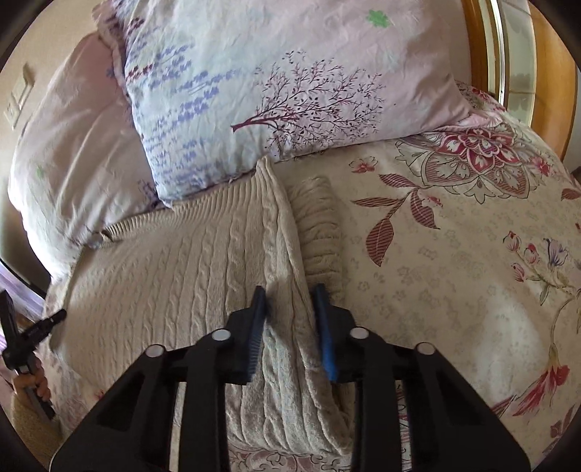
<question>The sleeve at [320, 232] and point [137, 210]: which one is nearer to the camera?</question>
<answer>the sleeve at [320, 232]</answer>
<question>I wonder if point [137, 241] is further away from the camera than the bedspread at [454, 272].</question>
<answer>yes</answer>
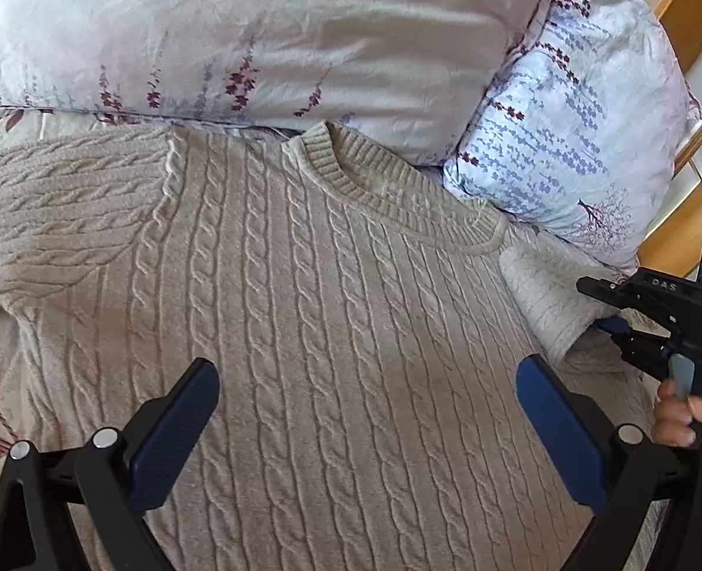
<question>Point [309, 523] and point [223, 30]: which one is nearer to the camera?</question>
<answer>point [309, 523]</answer>
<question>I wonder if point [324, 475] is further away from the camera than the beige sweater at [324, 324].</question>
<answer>no</answer>
